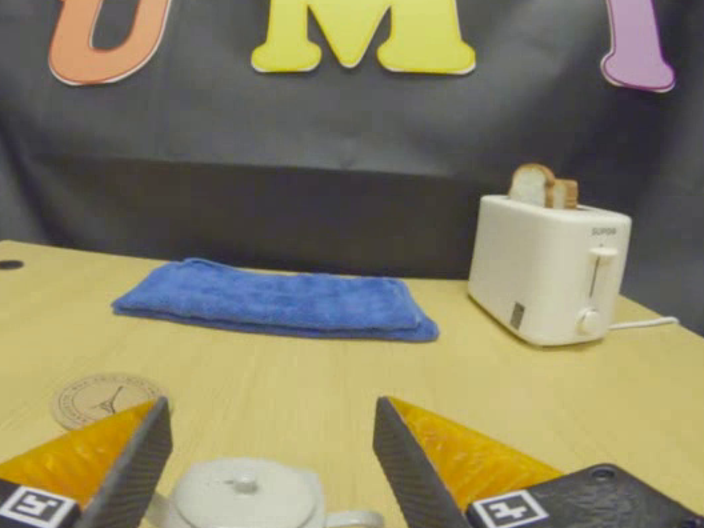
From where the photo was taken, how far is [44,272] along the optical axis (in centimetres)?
52.7

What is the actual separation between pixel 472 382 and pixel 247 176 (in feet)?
1.545

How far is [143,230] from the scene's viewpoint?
698mm

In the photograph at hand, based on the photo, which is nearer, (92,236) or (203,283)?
(203,283)

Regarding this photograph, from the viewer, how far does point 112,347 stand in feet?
1.160

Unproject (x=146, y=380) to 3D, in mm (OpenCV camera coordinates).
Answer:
(-157, 106, 307)

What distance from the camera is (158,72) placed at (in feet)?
2.040

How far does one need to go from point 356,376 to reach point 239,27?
61.2cm

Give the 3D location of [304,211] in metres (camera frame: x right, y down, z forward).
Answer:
(-0.070, -0.092, 0.665)

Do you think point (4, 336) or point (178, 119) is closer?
point (4, 336)

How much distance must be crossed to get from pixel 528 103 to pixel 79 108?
0.753 meters

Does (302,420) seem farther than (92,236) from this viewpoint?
No

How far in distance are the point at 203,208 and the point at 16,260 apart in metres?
0.334

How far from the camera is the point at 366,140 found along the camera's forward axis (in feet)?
2.054

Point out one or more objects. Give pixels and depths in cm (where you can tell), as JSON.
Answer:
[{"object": "white toaster", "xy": [550, 267], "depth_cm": 43.6}, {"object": "small pale grey teapot", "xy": [243, 514]}, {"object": "folded blue towel", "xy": [276, 300], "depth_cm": 46.7}, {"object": "round coaster", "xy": [104, 398], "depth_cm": 27.0}]

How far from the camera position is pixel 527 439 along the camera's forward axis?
28.7 centimetres

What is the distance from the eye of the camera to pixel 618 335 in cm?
49.0

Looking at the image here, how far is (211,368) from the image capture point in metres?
0.350
